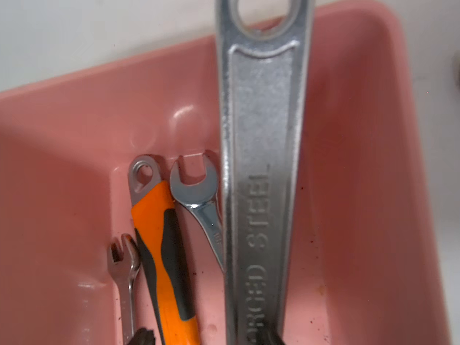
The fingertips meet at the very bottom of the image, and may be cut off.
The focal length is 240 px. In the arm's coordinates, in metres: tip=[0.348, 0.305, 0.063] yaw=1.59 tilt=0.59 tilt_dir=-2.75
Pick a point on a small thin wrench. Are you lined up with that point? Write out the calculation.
Small thin wrench: pixel (196, 197)
Where the gripper would land: (221, 298)
Error right in the picture ≈ -0.015 m
Error up in the picture ≈ 0.058 m
Picture right, in the arm's axes = (cos(yaw), sin(yaw)) = (cos(1.59), sin(1.59)) = (-0.019, 1.000)
Picture up, in the arm's axes = (-sin(yaw), cos(yaw)) = (-1.000, -0.019)
Move = error right * picture right + error up * picture up = -0.015 * (-0.019, 1.000) + 0.058 * (-1.000, -0.019) = (-0.058, -0.016) m
Target = tip + move = (0.348, 0.305) + (-0.058, -0.016) = (0.290, 0.289) m
Distance to move = sqrt((-0.058)^2 + (-0.016)^2) = 0.060 m
Lined up (within 0.02 m)? 0.060 >= 0.02, so no
